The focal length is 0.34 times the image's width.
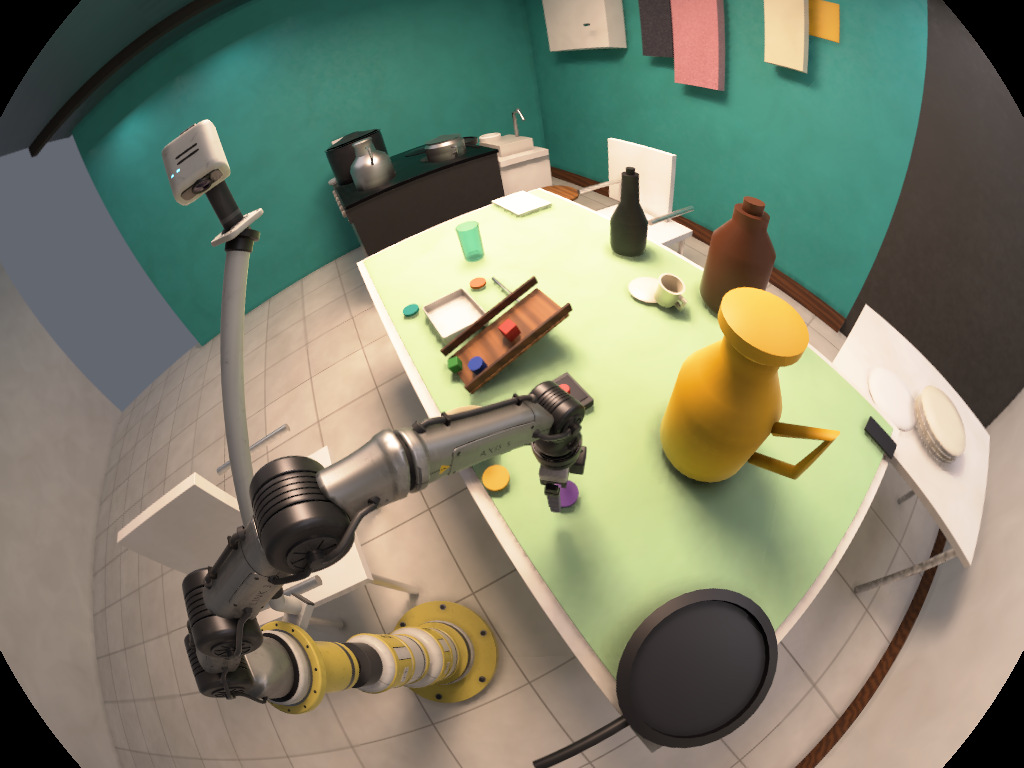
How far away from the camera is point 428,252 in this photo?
1308mm

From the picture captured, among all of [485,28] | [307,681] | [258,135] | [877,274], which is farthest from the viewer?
[485,28]

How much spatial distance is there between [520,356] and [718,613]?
2.341ft

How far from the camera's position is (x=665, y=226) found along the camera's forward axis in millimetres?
1714

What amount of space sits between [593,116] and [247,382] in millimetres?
3875

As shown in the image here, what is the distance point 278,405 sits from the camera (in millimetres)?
1975

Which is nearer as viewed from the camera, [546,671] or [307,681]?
[307,681]

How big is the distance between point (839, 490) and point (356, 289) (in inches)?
124.50

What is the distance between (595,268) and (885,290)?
2.02m

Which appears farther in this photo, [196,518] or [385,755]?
[385,755]

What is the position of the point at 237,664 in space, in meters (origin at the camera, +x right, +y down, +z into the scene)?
(-0.340, 0.348, 0.231)

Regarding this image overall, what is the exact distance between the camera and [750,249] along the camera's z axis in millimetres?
675

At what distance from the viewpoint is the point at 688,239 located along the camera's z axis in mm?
2459

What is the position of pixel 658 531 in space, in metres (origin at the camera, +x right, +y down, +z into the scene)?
(0.267, 0.269, 0.557)

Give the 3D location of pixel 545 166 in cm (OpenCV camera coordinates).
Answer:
(27.1, -175.9, 242.8)

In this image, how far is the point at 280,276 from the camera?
2936 mm

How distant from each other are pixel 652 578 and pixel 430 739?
117.1 cm

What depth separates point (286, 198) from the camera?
2.48m

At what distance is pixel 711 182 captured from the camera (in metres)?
2.03

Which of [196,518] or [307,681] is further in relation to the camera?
[196,518]

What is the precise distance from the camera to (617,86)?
2129mm

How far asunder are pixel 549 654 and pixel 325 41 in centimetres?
437.6

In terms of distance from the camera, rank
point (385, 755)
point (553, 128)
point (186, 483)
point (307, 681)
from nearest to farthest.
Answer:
point (307, 681), point (186, 483), point (385, 755), point (553, 128)
